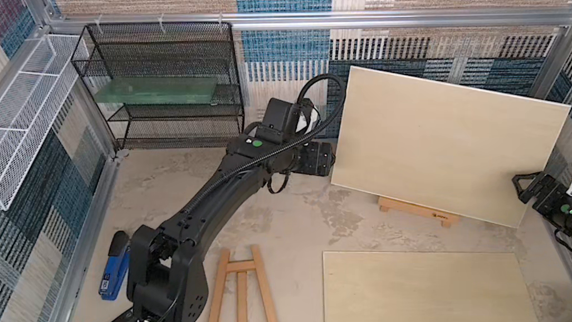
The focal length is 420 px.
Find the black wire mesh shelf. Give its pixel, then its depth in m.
(150, 82), 1.084 m
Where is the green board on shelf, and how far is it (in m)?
(120, 89), 1.003 m
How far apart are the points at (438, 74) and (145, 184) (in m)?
0.83
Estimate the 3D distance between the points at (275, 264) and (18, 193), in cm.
53.3
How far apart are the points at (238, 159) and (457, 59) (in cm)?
71.7
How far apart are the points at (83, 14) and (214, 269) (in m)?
0.65
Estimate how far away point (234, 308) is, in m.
0.92
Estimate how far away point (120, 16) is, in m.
0.95
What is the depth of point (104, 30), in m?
0.94
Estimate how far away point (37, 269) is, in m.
0.91
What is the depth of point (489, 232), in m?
1.04
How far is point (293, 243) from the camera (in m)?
1.02
